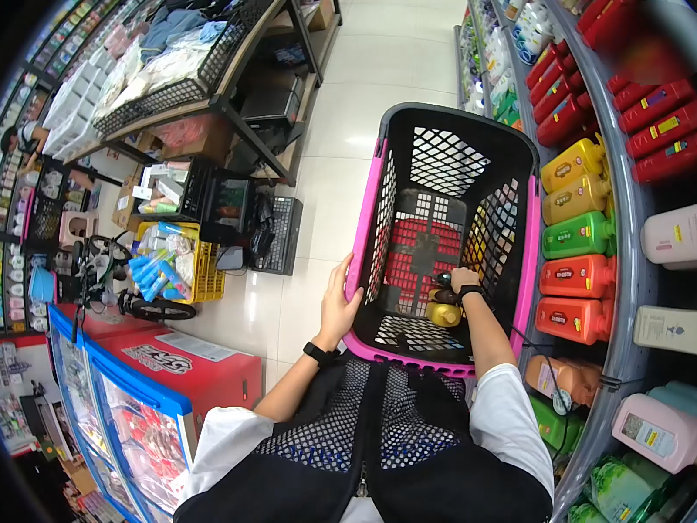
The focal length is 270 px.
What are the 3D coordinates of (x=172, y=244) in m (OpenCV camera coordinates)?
(-0.943, -0.094, 1.195)

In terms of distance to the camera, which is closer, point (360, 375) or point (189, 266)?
point (360, 375)

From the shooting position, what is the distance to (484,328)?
0.416 meters

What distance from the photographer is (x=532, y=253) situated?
45.2cm

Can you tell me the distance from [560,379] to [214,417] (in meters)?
0.649

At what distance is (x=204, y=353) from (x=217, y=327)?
0.341m

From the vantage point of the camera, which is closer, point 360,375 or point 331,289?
point 360,375

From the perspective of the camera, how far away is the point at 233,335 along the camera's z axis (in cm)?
147.0

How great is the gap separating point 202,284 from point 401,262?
1.041 metres

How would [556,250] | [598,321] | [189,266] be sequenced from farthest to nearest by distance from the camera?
1. [189,266]
2. [556,250]
3. [598,321]

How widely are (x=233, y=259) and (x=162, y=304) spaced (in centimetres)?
63.1

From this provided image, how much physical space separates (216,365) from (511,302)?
3.984 ft

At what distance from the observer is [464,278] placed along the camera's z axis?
589 millimetres

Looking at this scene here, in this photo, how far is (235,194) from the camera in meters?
2.200

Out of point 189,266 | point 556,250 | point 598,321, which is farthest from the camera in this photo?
point 189,266

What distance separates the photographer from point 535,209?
1.510 feet

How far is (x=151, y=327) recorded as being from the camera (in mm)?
1232

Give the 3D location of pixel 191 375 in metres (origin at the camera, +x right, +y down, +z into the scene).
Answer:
(-0.679, 0.468, 0.917)

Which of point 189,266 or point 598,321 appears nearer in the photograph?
point 598,321

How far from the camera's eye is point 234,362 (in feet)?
3.893

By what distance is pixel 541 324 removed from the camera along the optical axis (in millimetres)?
498

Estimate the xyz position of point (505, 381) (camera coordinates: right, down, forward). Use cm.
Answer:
(21.2, 16.6, 29.3)

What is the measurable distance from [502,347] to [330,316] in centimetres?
30.1
